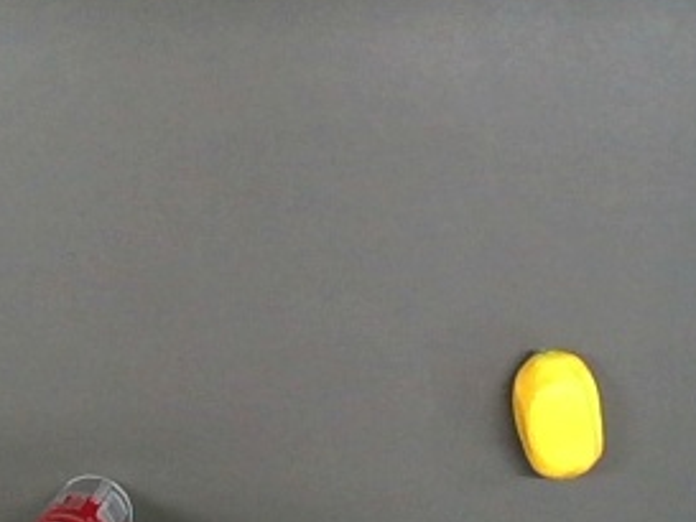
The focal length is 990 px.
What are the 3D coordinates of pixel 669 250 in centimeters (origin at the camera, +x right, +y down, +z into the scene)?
(20.2, -0.7, 62.7)

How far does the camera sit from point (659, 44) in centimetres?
61.1

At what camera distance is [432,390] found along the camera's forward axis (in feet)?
2.085

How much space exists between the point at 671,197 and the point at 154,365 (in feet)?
1.132

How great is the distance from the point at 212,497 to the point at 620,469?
266 millimetres

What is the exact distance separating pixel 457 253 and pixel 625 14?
7.09 inches

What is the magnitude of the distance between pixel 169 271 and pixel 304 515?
0.600 ft

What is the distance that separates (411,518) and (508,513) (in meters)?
0.063

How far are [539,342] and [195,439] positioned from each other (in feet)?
0.756

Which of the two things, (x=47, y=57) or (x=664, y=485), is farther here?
(x=664, y=485)

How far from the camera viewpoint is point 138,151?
2.014 feet

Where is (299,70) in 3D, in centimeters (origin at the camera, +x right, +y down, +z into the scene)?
(-3.0, -11.9, 60.9)

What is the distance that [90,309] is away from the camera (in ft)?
2.054

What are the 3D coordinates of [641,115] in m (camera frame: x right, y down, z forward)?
(0.182, -0.091, 0.616)

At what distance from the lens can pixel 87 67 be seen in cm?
60.7

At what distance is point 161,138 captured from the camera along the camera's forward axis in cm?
61.3

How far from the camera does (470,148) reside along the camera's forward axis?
617mm

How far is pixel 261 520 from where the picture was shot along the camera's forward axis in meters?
0.645

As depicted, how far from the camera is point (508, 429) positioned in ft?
2.097
